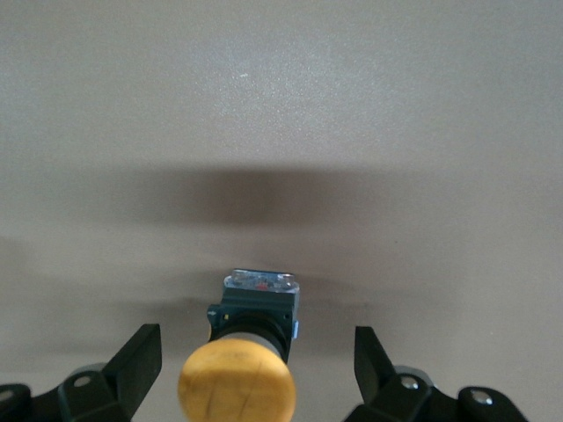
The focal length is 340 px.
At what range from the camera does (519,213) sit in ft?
0.577

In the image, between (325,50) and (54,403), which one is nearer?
(54,403)

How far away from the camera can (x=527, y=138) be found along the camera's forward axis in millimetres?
169

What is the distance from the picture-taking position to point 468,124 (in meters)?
0.167

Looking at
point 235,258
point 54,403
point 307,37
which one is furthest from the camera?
point 235,258

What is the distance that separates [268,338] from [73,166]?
0.432ft

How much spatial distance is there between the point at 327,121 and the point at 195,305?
12.0 cm

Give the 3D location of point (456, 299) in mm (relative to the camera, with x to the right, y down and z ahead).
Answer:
(94, 48, 185)

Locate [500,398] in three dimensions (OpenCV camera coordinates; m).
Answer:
(0.062, 0.053, 0.096)

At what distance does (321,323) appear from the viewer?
18.8 centimetres

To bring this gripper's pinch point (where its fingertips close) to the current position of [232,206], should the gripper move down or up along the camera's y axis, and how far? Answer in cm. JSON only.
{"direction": "up", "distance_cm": 6.3}

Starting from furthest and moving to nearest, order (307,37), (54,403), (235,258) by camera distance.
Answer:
1. (235,258)
2. (307,37)
3. (54,403)

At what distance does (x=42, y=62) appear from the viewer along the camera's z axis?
0.162 m

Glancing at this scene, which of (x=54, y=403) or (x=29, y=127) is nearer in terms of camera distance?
(x=54, y=403)

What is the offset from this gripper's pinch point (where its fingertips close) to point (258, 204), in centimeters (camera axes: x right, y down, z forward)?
(-0.2, -6.4, 1.2)

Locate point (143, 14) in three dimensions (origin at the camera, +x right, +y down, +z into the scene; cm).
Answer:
(-6.5, -9.3, 15.8)

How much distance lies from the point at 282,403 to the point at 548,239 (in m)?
0.164

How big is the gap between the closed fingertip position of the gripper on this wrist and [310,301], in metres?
0.035

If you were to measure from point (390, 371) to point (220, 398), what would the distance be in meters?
0.057

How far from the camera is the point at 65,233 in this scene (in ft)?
0.585

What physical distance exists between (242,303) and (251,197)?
0.054 m

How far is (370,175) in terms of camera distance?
0.172 meters

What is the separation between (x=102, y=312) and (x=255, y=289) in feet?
0.304

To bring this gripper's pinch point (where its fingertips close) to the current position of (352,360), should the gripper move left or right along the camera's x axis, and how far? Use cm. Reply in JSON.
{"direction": "right", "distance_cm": 5.0}

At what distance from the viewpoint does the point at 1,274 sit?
0.600 feet

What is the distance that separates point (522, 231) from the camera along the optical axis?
178 mm
